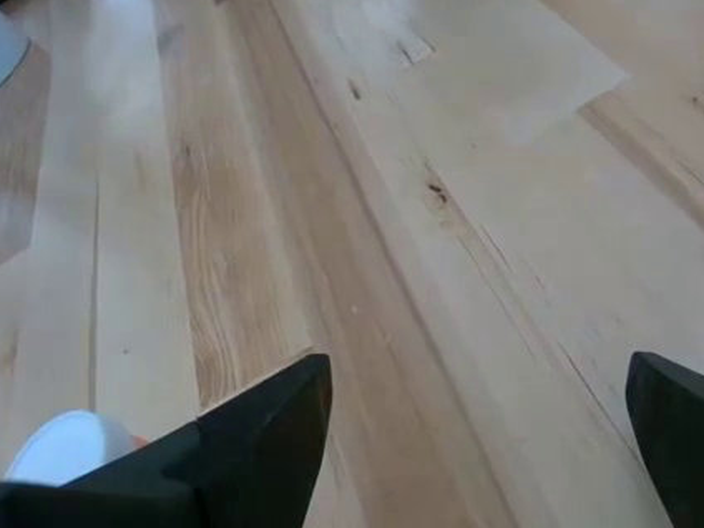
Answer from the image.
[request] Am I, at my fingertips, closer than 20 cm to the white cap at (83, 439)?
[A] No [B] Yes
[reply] B
